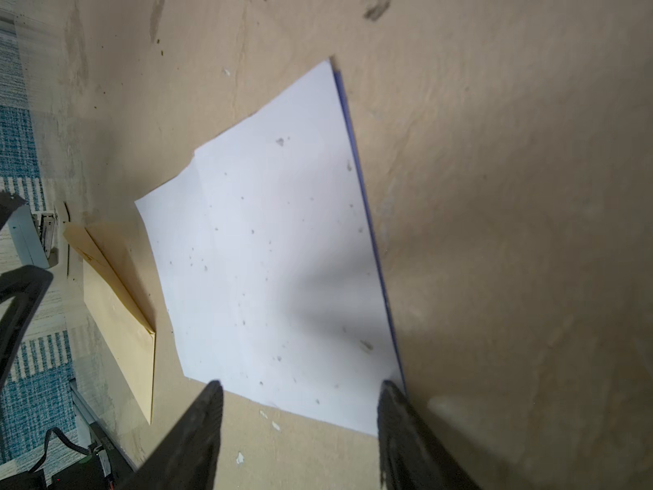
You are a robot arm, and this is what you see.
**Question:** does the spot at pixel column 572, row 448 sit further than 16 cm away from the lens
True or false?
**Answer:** False.

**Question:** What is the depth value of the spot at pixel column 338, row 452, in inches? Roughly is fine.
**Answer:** 5

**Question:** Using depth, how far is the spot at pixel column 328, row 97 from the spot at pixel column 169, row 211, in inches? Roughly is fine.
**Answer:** 6

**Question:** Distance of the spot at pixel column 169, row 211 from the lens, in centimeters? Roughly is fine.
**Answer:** 19

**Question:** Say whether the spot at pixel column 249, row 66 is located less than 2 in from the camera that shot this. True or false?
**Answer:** False.

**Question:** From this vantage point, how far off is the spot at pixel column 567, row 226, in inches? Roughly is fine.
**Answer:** 3

